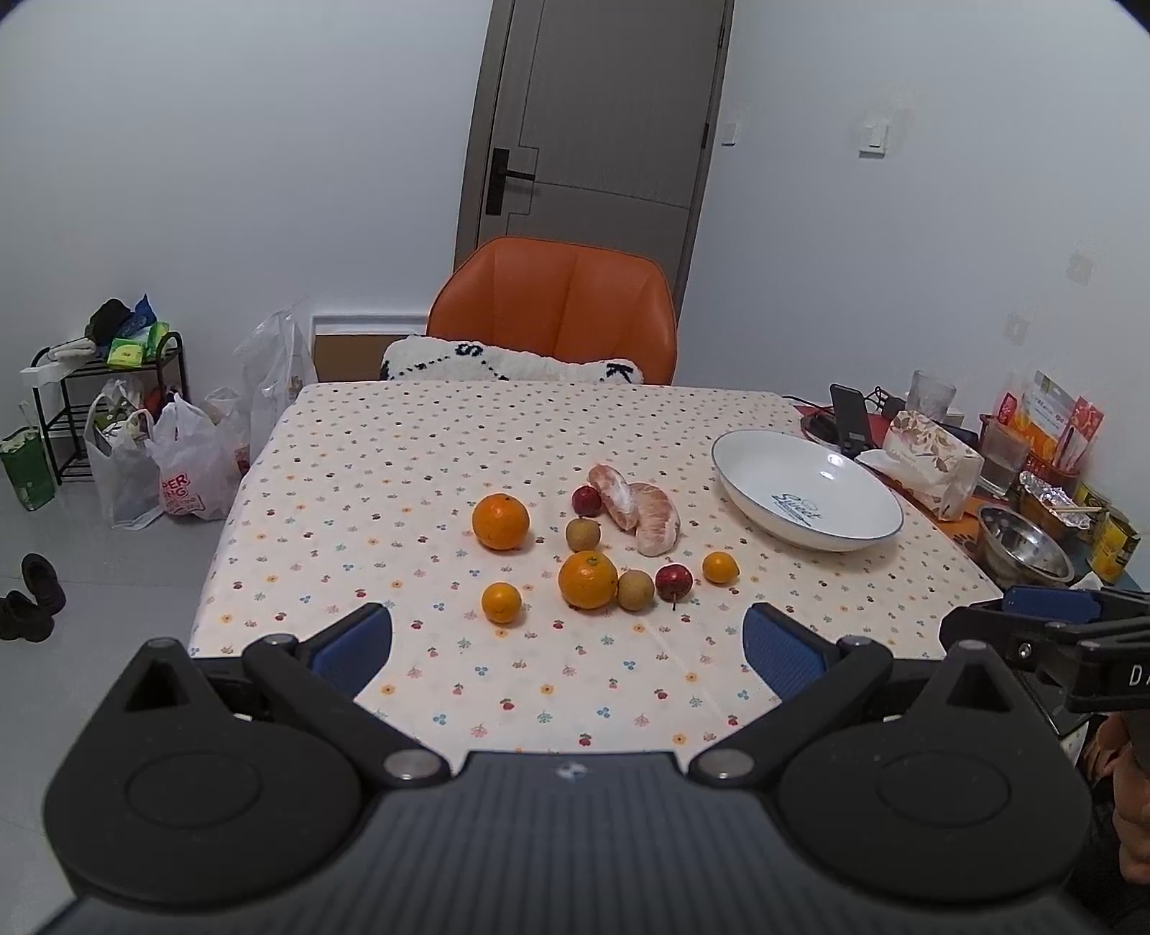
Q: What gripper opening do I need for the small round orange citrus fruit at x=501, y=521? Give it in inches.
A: ~1.6 inches
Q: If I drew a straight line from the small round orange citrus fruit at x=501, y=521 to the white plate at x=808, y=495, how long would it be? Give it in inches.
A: ~13.2 inches
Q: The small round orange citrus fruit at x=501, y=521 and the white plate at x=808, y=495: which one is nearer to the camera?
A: the small round orange citrus fruit
